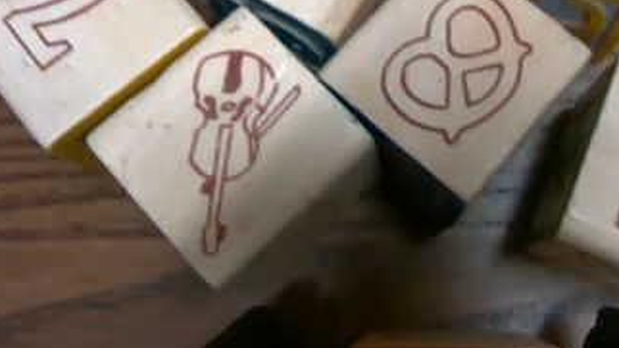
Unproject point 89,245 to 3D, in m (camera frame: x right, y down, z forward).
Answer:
(-0.040, 0.013, 0.125)

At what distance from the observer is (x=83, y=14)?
99 millimetres

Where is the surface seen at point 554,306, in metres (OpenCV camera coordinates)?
(0.044, 0.024, 0.109)

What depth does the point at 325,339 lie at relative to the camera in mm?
115

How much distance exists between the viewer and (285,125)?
0.300 ft

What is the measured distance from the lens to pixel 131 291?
0.123 m

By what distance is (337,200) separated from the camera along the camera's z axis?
0.103 metres

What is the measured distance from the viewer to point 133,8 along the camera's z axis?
0.323 ft

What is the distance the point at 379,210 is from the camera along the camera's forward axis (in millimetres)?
117

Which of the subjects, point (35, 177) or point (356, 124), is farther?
point (35, 177)

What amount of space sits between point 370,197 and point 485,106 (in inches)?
1.44

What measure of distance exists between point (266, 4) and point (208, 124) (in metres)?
0.020

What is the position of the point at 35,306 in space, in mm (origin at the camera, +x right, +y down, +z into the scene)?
(-48, 23, 125)

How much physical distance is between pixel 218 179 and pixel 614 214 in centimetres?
5.6

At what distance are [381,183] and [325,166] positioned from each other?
3.0cm

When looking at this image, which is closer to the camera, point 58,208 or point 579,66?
point 579,66

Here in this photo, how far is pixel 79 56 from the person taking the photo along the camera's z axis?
98 mm

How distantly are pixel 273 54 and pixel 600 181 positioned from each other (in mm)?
51

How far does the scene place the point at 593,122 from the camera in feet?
0.284

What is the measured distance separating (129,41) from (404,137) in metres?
0.043
